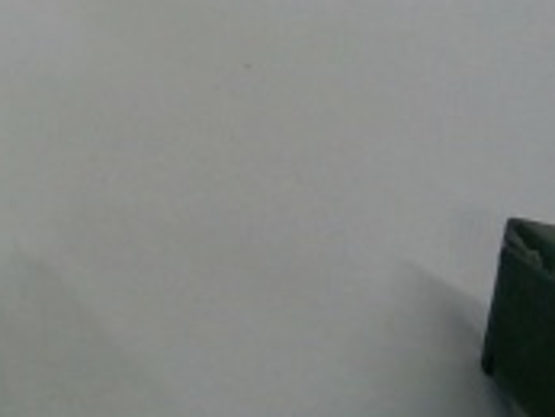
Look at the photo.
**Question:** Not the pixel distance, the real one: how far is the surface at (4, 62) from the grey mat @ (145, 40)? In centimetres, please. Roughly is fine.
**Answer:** Around 3 cm.

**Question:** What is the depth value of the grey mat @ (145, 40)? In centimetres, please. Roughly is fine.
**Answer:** Close to 13 cm.

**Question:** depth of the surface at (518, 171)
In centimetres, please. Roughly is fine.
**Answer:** 13 cm from the camera.

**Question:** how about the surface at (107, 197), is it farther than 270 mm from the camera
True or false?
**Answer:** False.

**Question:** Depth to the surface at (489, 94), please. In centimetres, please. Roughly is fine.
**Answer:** Maybe 14 cm.

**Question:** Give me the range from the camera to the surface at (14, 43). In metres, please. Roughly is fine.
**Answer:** Approximately 0.12 m.

